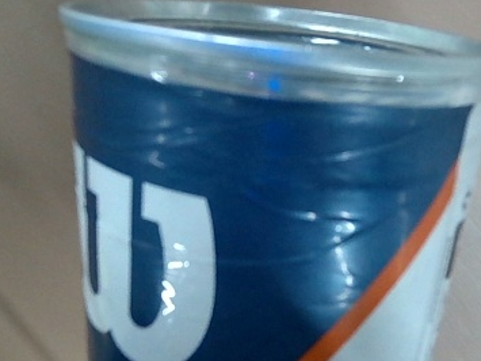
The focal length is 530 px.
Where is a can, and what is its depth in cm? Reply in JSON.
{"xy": [278, 158], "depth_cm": 9.7}
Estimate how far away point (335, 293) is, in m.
0.101
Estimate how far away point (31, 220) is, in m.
0.224
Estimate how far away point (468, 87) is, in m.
0.145
